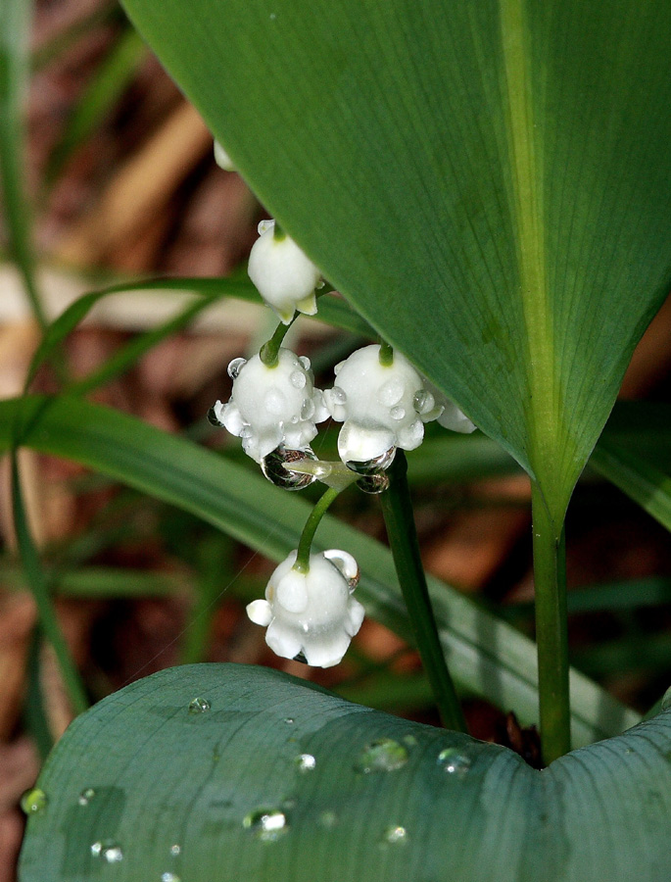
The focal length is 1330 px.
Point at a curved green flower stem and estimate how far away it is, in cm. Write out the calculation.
Position in the image: (417, 591)
Edge pixels: (396, 452), (451, 728)
Span in the image = sqrt((451 - 396)**2 + (728 - 452)**2) = 281 px
True span ~ 1.8 cm
Depth = focal length * true span / span in the image = 1330 * 1.8 / 281 = 8.5 cm
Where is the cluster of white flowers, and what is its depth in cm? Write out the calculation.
Position in the image: (292, 426)
Edge pixels: (221, 148), (327, 665)
Span in the image = sqrt((327 - 221)**2 + (665 - 148)**2) = 528 px
True span ~ 3.1 cm
Depth = focal length * true span / span in the image = 1330 * 3.1 / 528 = 7.8 cm
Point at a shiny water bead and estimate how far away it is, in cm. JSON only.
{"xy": [285, 472], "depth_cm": 8.2}
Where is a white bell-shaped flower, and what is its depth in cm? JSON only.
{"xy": [378, 407], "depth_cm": 7.7}
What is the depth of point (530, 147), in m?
0.074
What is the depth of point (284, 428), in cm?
7.9
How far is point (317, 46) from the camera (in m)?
0.069
